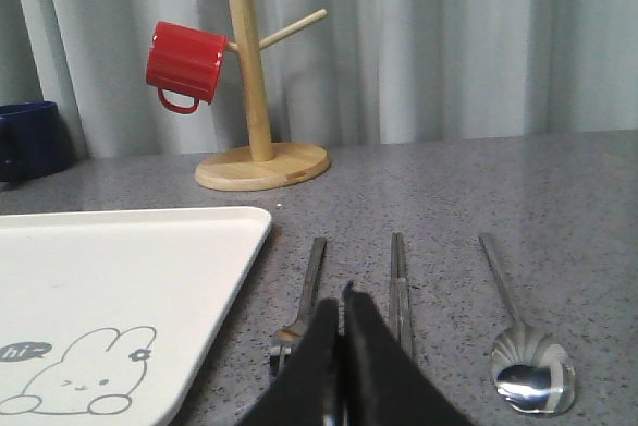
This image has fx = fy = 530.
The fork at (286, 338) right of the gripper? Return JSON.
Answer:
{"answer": false}
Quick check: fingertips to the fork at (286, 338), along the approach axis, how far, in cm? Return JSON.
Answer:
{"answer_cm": 13.1}
